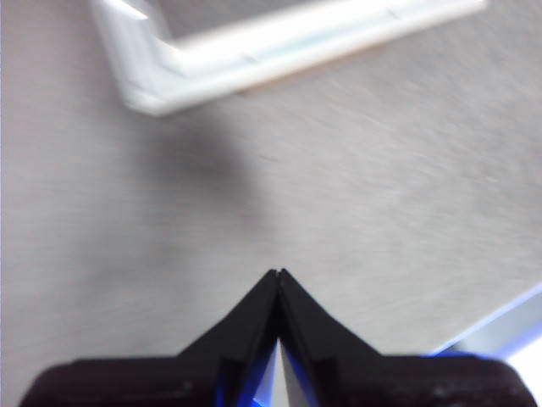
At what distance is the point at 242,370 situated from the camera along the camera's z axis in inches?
2.85

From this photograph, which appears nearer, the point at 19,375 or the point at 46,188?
the point at 19,375

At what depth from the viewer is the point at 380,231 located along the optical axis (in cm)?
29.6

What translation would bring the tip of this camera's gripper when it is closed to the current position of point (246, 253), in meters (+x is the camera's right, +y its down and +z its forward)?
(-0.023, 0.007, 0.156)

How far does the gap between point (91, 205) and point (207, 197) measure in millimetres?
82

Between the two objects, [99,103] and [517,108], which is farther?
[517,108]

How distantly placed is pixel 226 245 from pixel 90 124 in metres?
0.140

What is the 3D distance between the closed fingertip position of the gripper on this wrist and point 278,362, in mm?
156

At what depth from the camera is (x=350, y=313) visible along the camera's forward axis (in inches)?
10.87

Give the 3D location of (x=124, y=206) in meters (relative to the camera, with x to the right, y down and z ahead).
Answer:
(-0.110, 0.002, 0.279)

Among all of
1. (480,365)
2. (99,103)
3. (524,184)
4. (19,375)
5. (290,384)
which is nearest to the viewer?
(480,365)

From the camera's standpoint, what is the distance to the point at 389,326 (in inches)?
10.90

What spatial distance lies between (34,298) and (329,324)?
23.9 cm

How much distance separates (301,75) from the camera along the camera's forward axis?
1.075 ft

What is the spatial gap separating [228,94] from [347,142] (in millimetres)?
105

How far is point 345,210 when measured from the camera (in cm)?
29.8

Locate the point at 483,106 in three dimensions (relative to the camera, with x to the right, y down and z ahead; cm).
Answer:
(18.1, -8.6, 34.0)

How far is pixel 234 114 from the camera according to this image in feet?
1.019

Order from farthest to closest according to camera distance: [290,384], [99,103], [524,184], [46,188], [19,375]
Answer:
[524,184] → [99,103] → [46,188] → [19,375] → [290,384]

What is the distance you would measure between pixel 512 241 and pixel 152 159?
0.949 ft

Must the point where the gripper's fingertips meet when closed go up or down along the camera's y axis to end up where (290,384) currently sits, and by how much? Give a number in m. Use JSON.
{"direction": "down", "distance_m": 0.018}

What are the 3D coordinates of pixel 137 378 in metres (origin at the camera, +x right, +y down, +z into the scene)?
(-0.020, 0.024, 0.054)

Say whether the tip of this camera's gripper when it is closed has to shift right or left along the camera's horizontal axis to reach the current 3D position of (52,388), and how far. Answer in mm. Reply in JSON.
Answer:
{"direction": "left", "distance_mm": 32}

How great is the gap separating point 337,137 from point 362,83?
58 mm

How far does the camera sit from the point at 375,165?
312 mm

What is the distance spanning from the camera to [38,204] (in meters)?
0.273
